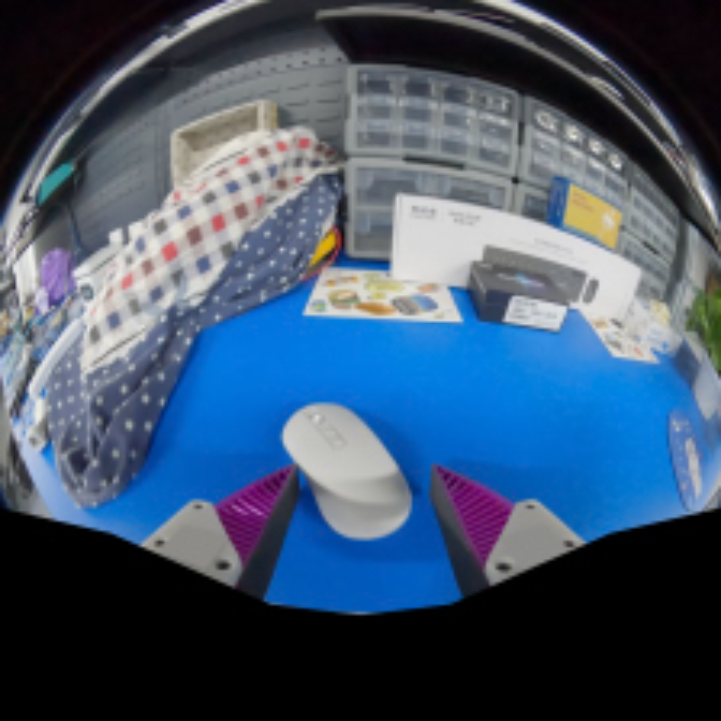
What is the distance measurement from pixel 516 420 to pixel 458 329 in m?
0.144

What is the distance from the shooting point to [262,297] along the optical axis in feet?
1.198

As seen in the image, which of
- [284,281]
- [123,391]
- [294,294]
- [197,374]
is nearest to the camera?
[123,391]

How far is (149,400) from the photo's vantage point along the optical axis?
0.207 m

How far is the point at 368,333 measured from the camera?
0.334m

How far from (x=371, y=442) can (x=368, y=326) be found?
183 millimetres

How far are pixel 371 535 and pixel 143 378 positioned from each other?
0.267 metres

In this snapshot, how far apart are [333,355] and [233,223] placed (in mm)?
213

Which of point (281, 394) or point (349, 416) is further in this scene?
point (281, 394)

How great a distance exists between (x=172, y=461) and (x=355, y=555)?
0.568 feet

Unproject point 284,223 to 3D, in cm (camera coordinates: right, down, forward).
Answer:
(-10.6, -18.9, 34.9)

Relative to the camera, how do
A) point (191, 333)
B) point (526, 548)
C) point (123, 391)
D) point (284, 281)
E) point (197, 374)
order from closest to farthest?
point (526, 548) < point (123, 391) < point (197, 374) < point (191, 333) < point (284, 281)

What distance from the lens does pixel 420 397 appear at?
26.0 centimetres

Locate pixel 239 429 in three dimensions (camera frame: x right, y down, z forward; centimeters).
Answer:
(-10.7, 6.2, 22.8)

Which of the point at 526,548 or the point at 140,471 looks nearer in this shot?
the point at 526,548

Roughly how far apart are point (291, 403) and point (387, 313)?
0.180 metres

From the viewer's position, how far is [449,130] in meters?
0.311

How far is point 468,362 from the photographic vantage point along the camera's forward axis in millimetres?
298

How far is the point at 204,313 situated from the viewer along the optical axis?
0.325m

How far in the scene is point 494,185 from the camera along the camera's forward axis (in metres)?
0.357

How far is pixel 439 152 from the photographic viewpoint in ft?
1.124

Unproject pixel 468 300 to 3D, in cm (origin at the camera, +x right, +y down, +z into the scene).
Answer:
(16.3, -8.9, 40.1)
